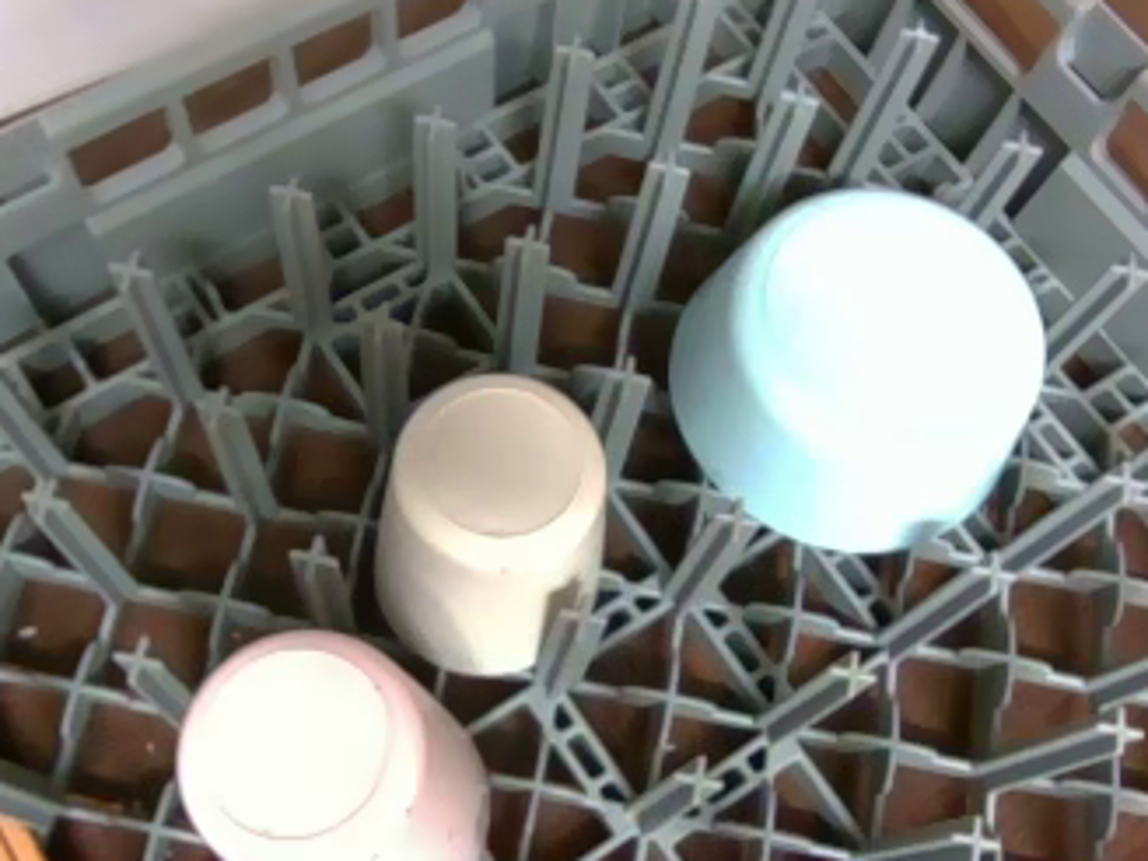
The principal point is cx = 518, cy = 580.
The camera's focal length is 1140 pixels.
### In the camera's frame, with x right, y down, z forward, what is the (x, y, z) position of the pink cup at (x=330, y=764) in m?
-0.042, 0.041, 0.253

